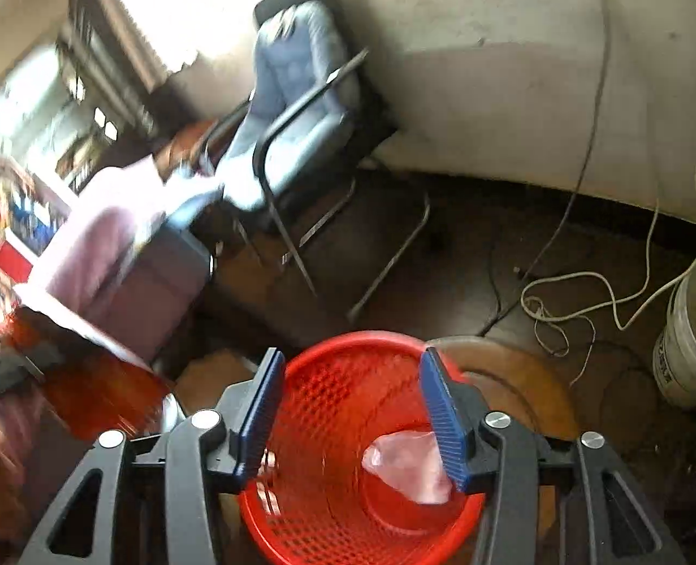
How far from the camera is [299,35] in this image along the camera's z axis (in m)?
0.66

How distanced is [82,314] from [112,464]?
217 millimetres

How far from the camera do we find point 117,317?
0.23 metres

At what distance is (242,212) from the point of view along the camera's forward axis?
799 mm

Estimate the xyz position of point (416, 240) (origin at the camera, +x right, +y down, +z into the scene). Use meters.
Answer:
(0.218, -0.135, 1.045)

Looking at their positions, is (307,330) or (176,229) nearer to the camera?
(176,229)

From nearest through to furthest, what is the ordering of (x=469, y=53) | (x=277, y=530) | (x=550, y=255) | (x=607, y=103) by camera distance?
(x=277, y=530), (x=607, y=103), (x=469, y=53), (x=550, y=255)

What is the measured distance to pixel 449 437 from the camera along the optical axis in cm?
7.8

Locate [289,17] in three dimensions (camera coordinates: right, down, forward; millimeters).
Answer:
(-152, -664, 634)

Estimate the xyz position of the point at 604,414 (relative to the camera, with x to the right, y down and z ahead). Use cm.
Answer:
(55.7, 29.5, 52.6)

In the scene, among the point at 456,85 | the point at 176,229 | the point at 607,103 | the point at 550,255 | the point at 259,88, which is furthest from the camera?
the point at 259,88

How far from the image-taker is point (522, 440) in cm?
6.4

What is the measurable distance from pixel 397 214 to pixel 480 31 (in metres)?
0.70

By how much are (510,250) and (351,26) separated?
0.77m

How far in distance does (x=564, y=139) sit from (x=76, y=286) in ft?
3.05

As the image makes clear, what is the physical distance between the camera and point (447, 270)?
3.062 ft

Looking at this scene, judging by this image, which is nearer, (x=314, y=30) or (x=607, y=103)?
(x=607, y=103)

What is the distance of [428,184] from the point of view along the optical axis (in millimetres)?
1103

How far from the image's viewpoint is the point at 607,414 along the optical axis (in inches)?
20.55

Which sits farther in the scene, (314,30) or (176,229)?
(314,30)

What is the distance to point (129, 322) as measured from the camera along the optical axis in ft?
0.80

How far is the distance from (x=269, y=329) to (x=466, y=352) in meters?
0.23

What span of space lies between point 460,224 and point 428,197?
0.17 meters
